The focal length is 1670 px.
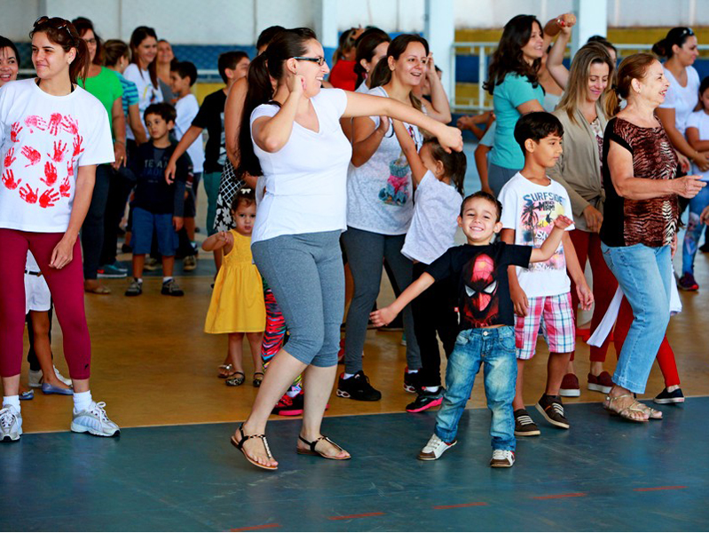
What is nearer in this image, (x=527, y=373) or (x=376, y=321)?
(x=376, y=321)

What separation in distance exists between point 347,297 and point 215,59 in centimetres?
1608

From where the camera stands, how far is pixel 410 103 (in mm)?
8176

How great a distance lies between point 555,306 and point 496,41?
2565 cm

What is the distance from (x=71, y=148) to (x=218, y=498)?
1.79 m

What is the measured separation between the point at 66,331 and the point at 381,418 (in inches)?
58.5

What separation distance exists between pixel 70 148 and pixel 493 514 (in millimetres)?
2429

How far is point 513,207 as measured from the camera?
7.28 metres

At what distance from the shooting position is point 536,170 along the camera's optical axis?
7.39m

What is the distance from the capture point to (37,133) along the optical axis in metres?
6.74

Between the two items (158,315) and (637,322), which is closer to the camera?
(637,322)

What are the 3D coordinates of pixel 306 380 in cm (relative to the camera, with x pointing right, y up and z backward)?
(-19, -45, -665)

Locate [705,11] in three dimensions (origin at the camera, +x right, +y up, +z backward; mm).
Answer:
(7133, 5161, -33992)

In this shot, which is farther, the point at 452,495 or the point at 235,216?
the point at 235,216

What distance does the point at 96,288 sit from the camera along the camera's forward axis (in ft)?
39.2

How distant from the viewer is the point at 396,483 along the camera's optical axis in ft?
20.0

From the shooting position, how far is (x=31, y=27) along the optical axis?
77.2ft

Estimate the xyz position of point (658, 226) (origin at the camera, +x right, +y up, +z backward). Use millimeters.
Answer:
(1350, 179, -7429)

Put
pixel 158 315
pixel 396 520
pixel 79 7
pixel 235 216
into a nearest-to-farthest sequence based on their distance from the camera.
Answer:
1. pixel 396 520
2. pixel 235 216
3. pixel 158 315
4. pixel 79 7

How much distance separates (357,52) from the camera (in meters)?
9.31

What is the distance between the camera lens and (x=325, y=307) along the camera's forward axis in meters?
6.47

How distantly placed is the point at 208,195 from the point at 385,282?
6.42 ft

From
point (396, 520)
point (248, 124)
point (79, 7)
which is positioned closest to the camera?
point (396, 520)
